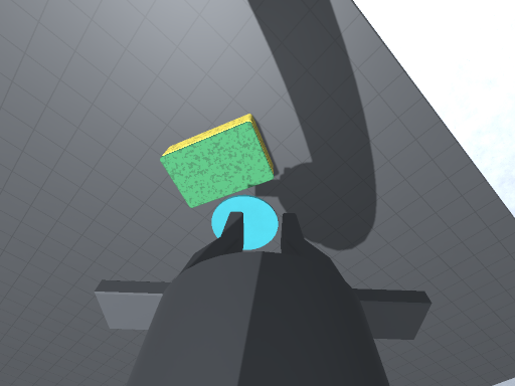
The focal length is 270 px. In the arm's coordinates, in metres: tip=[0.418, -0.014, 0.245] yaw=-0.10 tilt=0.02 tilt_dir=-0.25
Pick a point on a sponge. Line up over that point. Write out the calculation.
Sponge: pixel (219, 162)
Spot straight below the gripper: (262, 125)
Error right in the picture ≈ -0.044 m
Error up in the picture ≈ -0.030 m
Picture right, in the arm's axes = (cos(yaw), sin(yaw)) = (cos(-0.10), sin(-0.10)) = (0.995, -0.100)
Picture up, in the arm's axes = (-sin(yaw), cos(yaw)) = (0.100, 0.995)
Move = error right × picture right + error up × picture up = -0.044 × (0.995, -0.100) + (-0.030) × (0.100, 0.995) = (-0.047, -0.025) m
New position = tip + move = (0.418, -0.014) + (-0.047, -0.025) = (0.371, -0.039) m
Distance to move = √((-0.047)² + (-0.025)²) = 0.053 m
Lined up before moving (within 0.02 m)? 0.053 ≥ 0.02, so no
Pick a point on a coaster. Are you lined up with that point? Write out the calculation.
Coaster: pixel (254, 219)
Spot straight below the gripper: (262, 125)
Error right in the picture ≈ -0.008 m
Error up in the picture ≈ -0.125 m
Picture right, in the arm's axes = (cos(yaw), sin(yaw)) = (cos(-0.10), sin(-0.10)) = (0.995, -0.100)
Picture up, in the arm's axes = (-sin(yaw), cos(yaw)) = (0.100, 0.995)
Move = error right × picture right + error up × picture up = -0.008 × (0.995, -0.100) + (-0.125) × (0.100, 0.995) = (-0.020, -0.124) m
New position = tip + move = (0.418, -0.014) + (-0.020, -0.124) = (0.398, -0.138) m
Distance to move = √((-0.020)² + (-0.124)²) = 0.126 m
Lined up (within 0.02 m)? 0.126 ≥ 0.02, so no
